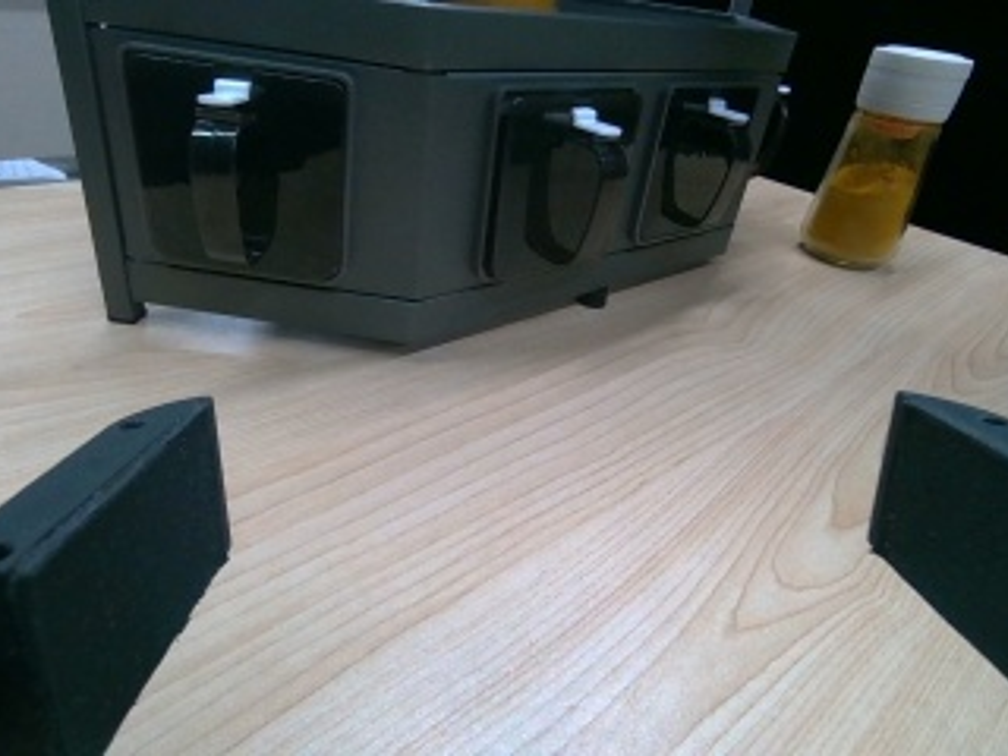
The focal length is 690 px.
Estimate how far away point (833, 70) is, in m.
1.052
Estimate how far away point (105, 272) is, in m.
0.327
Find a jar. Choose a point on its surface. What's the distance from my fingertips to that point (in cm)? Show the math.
Where the fingertips would meet: pixel (534, 424), depth ≈ 11.4 cm
Jar: pixel (889, 152), depth ≈ 48.2 cm
Forward = object depth - fingertip depth = 48.2 - 11.4 = 36.8 cm
Right of the fingertips ≈ 28.4 cm
Down from the fingertips ≈ -16.9 cm
Distance = √(forward² + right² + down²) = √(36.8² + 28.4² + (-16.9)²) = 49.5 cm
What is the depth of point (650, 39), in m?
0.338
